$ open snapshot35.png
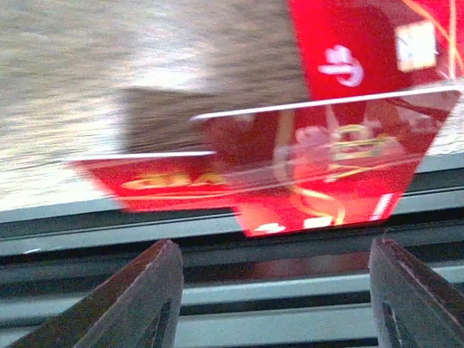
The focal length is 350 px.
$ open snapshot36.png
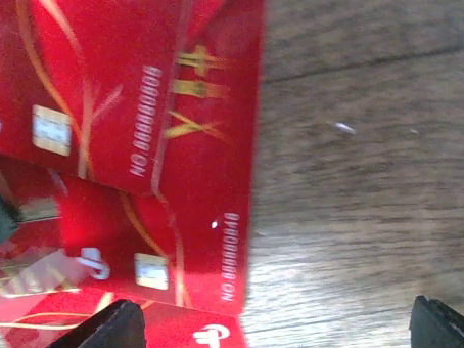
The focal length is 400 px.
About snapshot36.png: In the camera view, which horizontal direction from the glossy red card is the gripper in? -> right
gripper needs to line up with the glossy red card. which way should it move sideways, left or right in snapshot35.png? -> right
